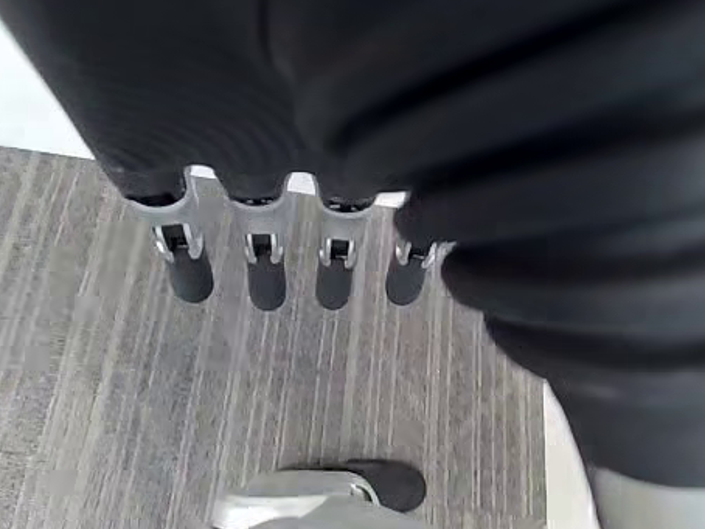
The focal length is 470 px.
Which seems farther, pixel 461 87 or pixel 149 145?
pixel 149 145

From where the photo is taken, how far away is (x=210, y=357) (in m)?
0.573

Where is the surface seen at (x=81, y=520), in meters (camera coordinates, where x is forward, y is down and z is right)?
(0.480, 0.270, -0.286)

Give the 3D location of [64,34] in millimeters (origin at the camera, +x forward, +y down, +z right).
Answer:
(73, -33, -42)

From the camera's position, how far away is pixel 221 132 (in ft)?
0.302

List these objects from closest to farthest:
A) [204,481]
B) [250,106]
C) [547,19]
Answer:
[547,19] < [250,106] < [204,481]

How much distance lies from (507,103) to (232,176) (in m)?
0.066

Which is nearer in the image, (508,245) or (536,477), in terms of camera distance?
(508,245)

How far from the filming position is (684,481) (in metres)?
0.065

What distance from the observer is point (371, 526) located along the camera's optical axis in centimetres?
18.5

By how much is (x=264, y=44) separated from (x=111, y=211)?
2.124ft

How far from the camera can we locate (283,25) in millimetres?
67

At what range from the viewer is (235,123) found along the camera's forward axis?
0.089m

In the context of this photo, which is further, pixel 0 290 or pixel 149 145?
pixel 0 290

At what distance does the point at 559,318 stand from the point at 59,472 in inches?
23.45

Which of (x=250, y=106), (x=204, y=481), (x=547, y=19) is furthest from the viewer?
(x=204, y=481)

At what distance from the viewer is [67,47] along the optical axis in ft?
0.247

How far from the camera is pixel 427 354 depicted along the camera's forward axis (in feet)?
1.998

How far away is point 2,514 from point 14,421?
0.095 m

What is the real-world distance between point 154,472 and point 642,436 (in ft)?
1.826

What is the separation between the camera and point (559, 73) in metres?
0.060

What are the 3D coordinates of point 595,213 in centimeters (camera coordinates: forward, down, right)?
(6.1, -0.7, 3.1)

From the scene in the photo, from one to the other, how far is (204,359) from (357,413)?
0.200 metres
